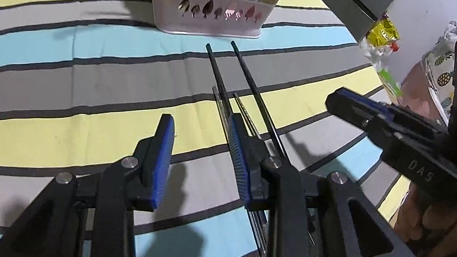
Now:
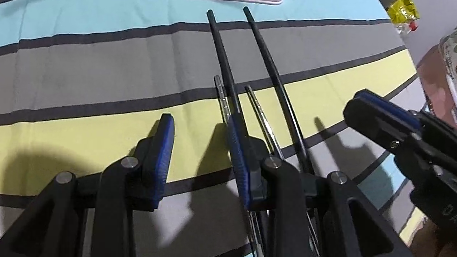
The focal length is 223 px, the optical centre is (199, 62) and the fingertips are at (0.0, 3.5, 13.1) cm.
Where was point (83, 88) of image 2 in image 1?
[126, 92]
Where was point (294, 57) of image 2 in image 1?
[269, 75]
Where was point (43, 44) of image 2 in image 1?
[93, 62]
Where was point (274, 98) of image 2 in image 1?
[254, 102]
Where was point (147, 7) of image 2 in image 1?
[166, 41]
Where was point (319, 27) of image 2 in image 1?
[289, 53]
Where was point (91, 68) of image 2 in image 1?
[131, 80]
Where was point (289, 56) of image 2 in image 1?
[265, 74]
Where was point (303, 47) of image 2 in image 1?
[275, 68]
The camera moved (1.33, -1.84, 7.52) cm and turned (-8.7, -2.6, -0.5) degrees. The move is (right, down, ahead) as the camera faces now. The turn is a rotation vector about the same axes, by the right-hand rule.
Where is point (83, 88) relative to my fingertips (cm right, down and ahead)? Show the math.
In image 1: (126, 92)
Lens distortion: too large to triangulate
Estimated depth ≈ 12.0 cm
Right of the camera ≈ -7.0 cm
Down from the camera ≈ 1.5 cm
Offset = (right, down, depth) − fingertips = (-7.0, 1.5, 12.0) − (0.0, 3.5, 13.1) = (-7.0, -2.0, -1.1) cm
Would closing now pinch that exact spot? no
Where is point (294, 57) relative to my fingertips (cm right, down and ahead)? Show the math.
In image 1: (269, 75)
Lens distortion: too large to triangulate
Estimated depth ≈ 17.4 cm
Right of the camera ≈ 7.9 cm
Down from the camera ≈ -0.4 cm
Offset = (right, down, depth) − fingertips = (7.9, -0.4, 17.4) − (0.0, 3.5, 13.1) = (7.9, -3.9, 4.3) cm
Would closing now pinch that exact spot? no
